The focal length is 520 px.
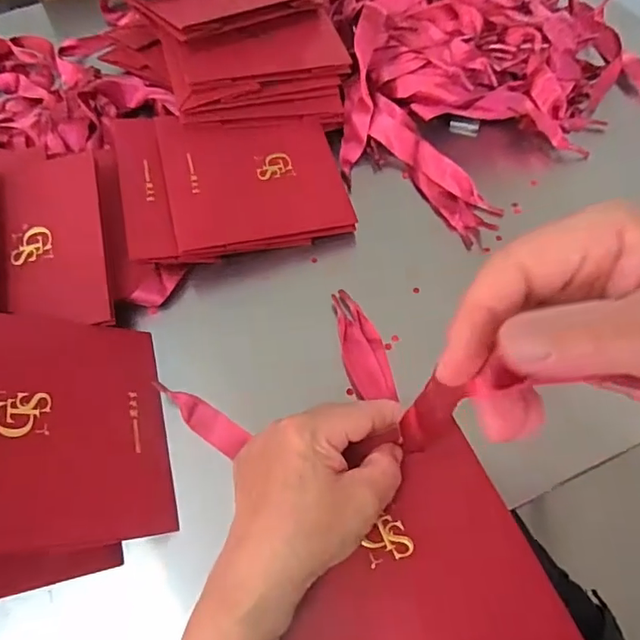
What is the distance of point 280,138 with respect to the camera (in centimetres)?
43.9

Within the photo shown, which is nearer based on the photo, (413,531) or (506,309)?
(506,309)

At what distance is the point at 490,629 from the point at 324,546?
0.318 ft

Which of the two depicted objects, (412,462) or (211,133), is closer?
(412,462)

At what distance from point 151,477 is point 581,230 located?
26.5cm

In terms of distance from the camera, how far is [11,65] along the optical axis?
0.554 meters

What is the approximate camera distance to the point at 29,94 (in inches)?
20.14

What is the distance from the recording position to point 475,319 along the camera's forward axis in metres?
0.166

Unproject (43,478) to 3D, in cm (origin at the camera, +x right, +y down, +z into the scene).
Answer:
(-14.8, 8.4, 27.4)

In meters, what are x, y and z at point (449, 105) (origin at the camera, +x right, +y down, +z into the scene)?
(0.110, -0.184, 0.448)

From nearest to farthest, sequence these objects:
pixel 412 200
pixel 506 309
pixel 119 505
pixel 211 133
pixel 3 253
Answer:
pixel 506 309, pixel 119 505, pixel 3 253, pixel 211 133, pixel 412 200

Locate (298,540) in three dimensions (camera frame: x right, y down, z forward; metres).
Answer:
(-0.010, 0.103, 0.245)

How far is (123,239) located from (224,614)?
0.264m

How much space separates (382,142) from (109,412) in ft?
1.019

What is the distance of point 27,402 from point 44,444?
26mm

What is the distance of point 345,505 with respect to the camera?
0.252 meters

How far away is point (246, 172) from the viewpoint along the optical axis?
41.9 cm

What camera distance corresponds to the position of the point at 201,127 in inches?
16.81

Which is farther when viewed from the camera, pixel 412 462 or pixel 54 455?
pixel 412 462

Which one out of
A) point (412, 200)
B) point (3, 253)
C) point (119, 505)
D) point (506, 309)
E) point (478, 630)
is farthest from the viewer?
point (412, 200)

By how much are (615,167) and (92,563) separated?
0.514 m

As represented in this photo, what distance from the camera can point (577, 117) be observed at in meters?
0.468

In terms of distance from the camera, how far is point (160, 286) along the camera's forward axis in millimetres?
381
